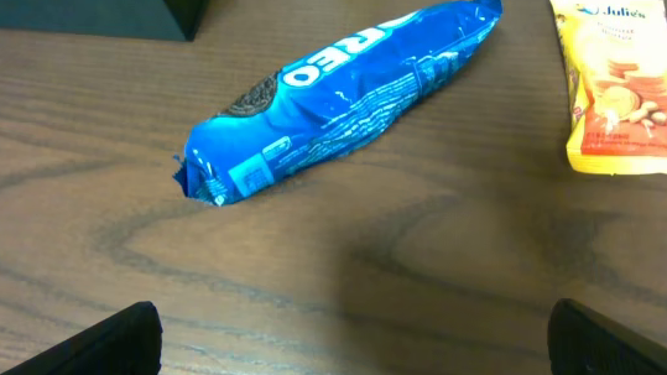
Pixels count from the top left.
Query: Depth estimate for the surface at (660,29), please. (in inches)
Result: Maybe 8.4 in.
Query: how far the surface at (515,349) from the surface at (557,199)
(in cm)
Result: Roughly 7.8 cm in a straight line.
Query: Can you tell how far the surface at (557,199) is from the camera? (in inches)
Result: 7.9 in or so.
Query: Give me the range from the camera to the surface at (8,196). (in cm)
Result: Approximately 23.1 cm.
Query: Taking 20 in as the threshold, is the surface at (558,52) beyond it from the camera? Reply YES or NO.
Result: NO
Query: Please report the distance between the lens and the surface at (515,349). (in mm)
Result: I'd say 176 mm.
